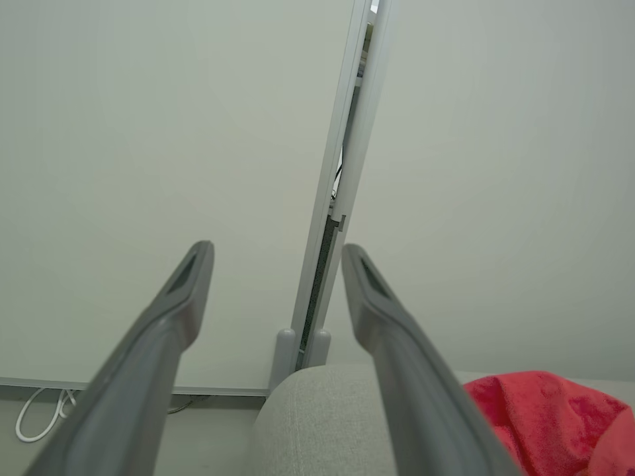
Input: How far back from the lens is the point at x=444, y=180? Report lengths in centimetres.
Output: about 66.0 centimetres
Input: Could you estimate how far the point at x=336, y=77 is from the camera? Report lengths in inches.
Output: about 21.7 inches
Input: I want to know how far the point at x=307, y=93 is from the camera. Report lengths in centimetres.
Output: about 54.7 centimetres
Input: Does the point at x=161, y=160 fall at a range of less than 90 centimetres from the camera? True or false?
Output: true
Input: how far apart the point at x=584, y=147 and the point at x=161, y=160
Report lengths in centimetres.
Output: about 83.6 centimetres
